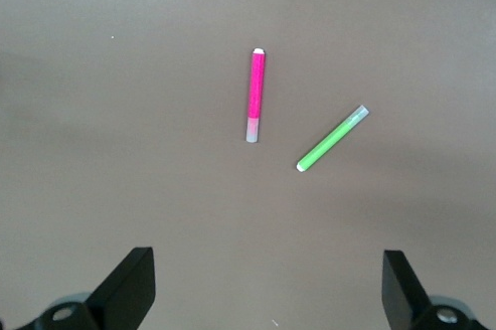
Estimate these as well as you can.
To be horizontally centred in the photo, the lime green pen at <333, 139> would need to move left.
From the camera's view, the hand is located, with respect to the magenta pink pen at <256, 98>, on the right.
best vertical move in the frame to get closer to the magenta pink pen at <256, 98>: up
